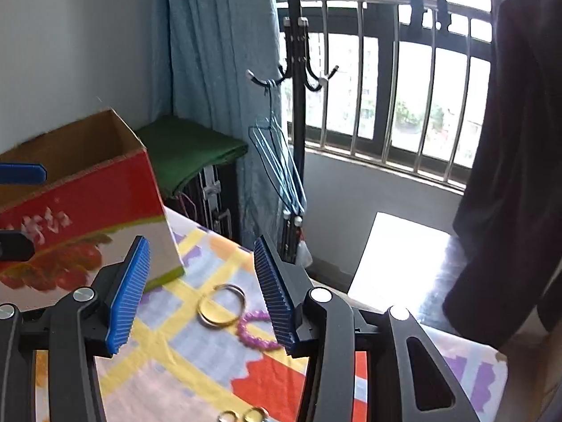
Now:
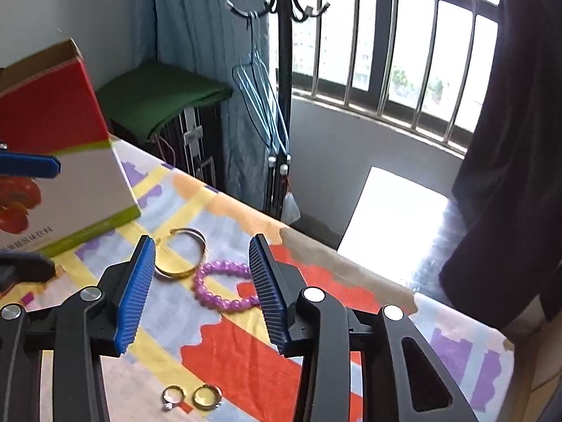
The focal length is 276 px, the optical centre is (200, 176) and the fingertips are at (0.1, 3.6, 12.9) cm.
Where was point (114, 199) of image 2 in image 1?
[163, 262]
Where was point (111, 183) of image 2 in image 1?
[161, 248]
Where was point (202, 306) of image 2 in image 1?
[246, 347]
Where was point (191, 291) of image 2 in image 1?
[236, 336]
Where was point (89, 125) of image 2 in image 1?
[148, 202]
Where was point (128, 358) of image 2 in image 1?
[186, 392]
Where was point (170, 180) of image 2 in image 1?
[207, 241]
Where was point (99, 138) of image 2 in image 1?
[157, 213]
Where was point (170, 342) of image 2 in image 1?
[222, 376]
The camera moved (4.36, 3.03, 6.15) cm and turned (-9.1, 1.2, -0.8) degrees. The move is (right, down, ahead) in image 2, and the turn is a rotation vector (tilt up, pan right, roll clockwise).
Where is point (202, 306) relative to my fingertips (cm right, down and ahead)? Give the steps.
Same point in image 1: (246, 347)
Lens distortion: too large to triangulate
Depth by eye: about 24.8 cm
Right of the camera: about 0.2 cm
Down from the camera: about 12.7 cm
From the fingertips = (right, down, depth) - fingertips = (0.2, 12.7, 24.8) - (0.1, 3.6, 12.9) = (0.1, 9.1, 11.9) cm
Would the fingertips close on that exact spot? no
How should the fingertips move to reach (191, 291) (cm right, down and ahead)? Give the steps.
Same point in image 1: (236, 336)
Lens distortion: too large to triangulate
Depth by eye: about 26.2 cm
Right of the camera: about -0.9 cm
Down from the camera: about 11.6 cm
From the fingertips = (right, down, depth) - fingertips = (-0.9, 11.6, 26.2) - (0.1, 3.6, 12.9) = (-1.0, 8.0, 13.3) cm
Would the fingertips close on that exact spot? no
